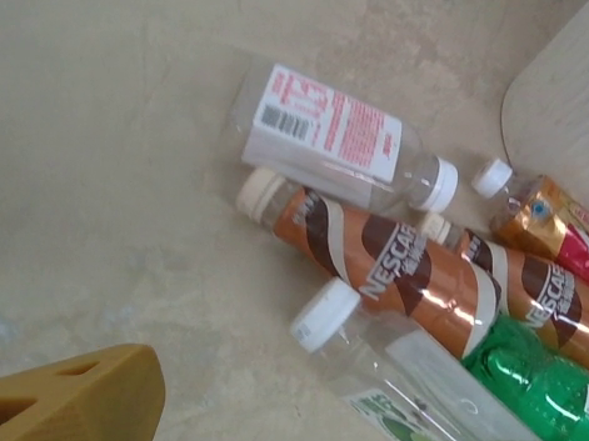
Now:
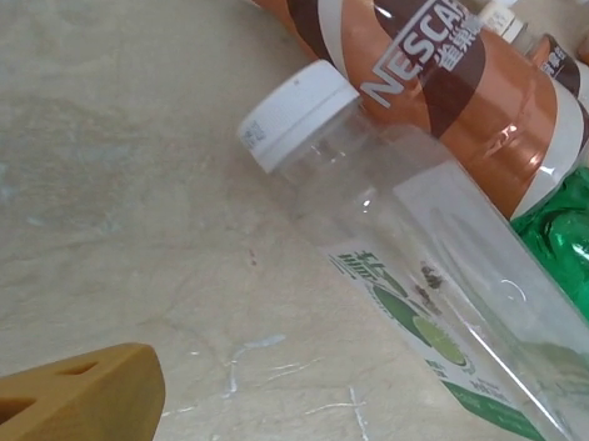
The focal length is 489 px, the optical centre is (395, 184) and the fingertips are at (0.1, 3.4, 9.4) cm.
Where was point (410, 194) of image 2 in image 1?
[399, 353]
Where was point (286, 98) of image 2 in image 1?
[321, 307]
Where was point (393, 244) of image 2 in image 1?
[394, 387]
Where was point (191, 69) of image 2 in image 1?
[246, 288]
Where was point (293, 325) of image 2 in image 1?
out of view
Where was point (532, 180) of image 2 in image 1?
[470, 331]
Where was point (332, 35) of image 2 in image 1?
[338, 260]
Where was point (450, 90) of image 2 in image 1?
[413, 286]
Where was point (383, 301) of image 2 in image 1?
[389, 427]
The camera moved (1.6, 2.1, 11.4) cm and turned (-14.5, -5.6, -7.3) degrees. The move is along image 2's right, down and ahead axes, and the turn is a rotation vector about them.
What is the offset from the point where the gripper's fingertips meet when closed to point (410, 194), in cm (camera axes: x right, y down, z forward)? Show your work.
Match in image 1: (399, 353)
Lens distortion: small, but the parallax is too slight for a reliable depth
Depth ≈ 15.0 cm
Right of the camera = (x - centre x) × depth / focal length = (410 - 395) × 15.0 / 489 = 0.5 cm
Down from the camera = (y - centre y) × depth / focal length = (194 - 184) × 15.0 / 489 = 0.3 cm
Offset = (right, down, depth) - fingertips = (0.5, 0.3, 15.0) - (0.1, 3.4, 9.4) = (0.4, -3.1, 5.6) cm
Between the fingers? no
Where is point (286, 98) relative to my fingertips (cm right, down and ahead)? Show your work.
Match in image 1: (321, 307)
Lens distortion: small
Corrected for the turn = (321, 307) rotated by (14.5, 5.6, 7.3) degrees = (364, 173)
Shift in x = 364 - 286 = 78 px
Pixels from centre = 364 - 395 = -31 px
Depth = (focal length × move right - pixels from centre × move ahead) / shift = (489 × 1.6 - (-31) × 11.4) / 78 = (782.4 - (-353.4)) / 78 = 1135.8 / 78 = 14.6 cm
Right of the camera = (x - centre x) × depth / focal length = (286 - 395) × 14.6 / 489 = -3.3 cm
Down from the camera = (y - centre y) × depth / focal length = (98 - 184) × 14.6 / 489 = -2.6 cm
Offset = (right, down, depth) - fingertips = (-3.3, -2.6, 14.6) - (0.1, 3.4, 9.4) = (-3.4, -6.0, 5.2) cm
Between the fingers? no
